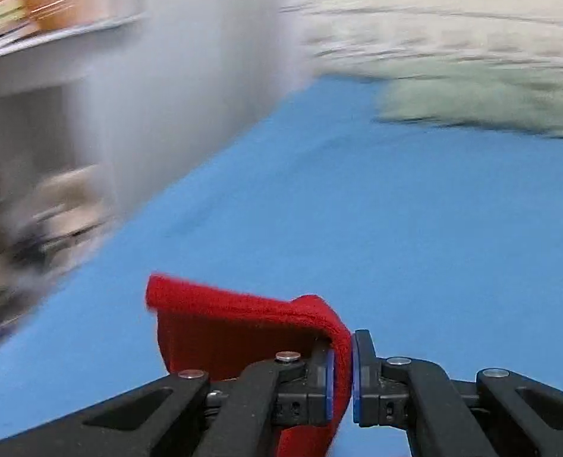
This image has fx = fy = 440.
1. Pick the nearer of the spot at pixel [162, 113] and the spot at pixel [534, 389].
The spot at pixel [534, 389]
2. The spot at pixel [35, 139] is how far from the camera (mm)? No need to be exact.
965 millimeters
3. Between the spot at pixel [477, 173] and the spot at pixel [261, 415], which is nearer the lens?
The spot at pixel [261, 415]
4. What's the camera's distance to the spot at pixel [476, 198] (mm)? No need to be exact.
657 millimeters
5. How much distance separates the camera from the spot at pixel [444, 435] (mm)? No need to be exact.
67 millimeters
